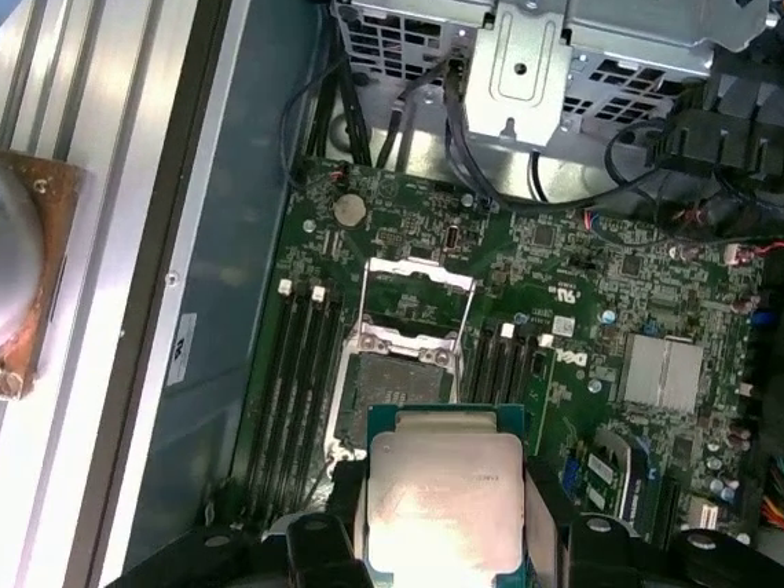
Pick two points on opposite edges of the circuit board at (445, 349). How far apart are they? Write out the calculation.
True size ≈ 30.3 cm
Endpoints: (259, 338), (742, 368)
Apparent size = √((742 - 259)² + (368 - 338)²) = 484 px
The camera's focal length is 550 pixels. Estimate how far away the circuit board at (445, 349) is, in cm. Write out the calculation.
Depth = focal length × true size / apparent size = 550 × 30.3 / 484 = 34.4 cm
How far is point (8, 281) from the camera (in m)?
0.327
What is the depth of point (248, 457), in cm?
33.3
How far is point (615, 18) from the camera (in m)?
0.270
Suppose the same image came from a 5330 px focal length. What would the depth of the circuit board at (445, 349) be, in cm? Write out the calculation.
Depth = focal length × true size / apparent size = 5330 × 30.3 / 484 = 333.7 cm
